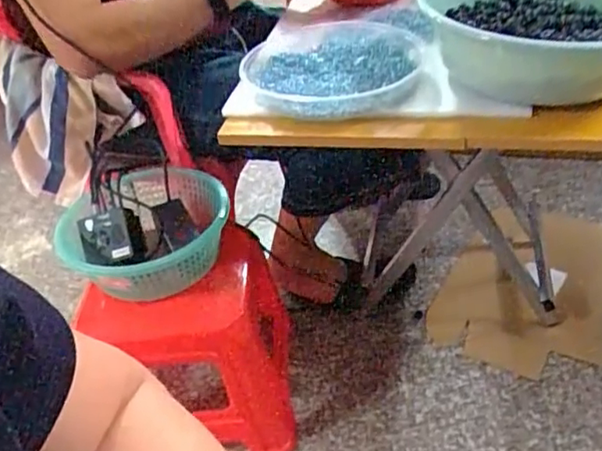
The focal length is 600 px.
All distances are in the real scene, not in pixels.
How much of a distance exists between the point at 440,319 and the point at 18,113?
0.814 metres

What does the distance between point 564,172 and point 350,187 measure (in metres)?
0.735

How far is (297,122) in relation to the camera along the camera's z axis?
29.03 inches

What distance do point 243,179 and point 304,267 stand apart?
0.593 metres

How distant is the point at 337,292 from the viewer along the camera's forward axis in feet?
3.925

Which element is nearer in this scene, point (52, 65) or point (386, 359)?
point (52, 65)

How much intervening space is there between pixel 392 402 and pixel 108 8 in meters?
0.780

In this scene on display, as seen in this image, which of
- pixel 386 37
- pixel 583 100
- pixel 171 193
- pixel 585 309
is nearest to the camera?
pixel 583 100

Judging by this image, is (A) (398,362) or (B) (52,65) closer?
(B) (52,65)

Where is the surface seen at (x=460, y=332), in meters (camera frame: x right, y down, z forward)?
(0.297, 0.200, 1.104)

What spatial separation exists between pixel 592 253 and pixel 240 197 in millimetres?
874

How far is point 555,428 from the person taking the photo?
92.2 cm

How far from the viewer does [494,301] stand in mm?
1141

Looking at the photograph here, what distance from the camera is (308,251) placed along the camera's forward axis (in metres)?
1.153

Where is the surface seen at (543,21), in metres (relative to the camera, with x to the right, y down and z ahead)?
(0.304, -0.257, 0.738)

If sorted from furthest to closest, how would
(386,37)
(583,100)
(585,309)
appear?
(585,309) → (386,37) → (583,100)

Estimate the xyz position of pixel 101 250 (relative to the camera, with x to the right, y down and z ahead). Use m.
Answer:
(-0.296, 0.037, 0.908)

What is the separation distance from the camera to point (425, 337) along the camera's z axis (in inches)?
43.56

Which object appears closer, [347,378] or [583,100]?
[583,100]

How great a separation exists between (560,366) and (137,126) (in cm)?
82.7

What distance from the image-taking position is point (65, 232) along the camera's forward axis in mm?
916

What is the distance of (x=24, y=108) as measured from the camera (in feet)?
3.116

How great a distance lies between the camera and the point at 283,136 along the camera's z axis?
29.46 inches
